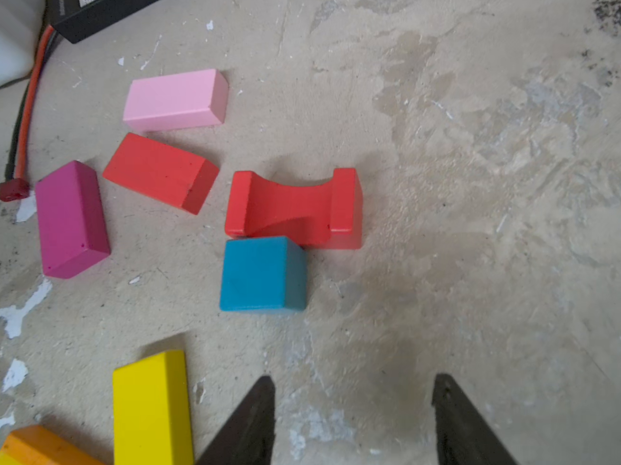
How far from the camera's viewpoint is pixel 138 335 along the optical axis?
0.614 ft

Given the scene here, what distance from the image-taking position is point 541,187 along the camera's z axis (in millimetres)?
144

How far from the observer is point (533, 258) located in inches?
5.42

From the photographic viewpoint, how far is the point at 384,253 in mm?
159

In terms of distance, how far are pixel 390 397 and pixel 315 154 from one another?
12.3 centimetres

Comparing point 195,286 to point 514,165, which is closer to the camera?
point 514,165

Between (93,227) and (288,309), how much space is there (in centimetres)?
13.2

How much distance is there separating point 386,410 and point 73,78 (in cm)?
30.3

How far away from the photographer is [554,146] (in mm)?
146

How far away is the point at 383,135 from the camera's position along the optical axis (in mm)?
176

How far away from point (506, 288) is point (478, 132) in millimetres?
78

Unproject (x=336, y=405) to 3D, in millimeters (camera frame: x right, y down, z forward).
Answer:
(13, 73, 149)

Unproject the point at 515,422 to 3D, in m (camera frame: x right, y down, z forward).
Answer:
(0.085, 0.073, 0.126)

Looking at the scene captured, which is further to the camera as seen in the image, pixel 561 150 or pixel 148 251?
pixel 148 251

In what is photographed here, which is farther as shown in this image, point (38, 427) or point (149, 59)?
point (149, 59)

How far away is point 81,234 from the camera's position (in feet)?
0.64

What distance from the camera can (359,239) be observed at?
0.507ft

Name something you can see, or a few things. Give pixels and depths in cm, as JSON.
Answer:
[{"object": "red arch", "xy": [294, 205], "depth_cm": 15.7}, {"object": "blue cube", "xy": [262, 274], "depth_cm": 14.3}]
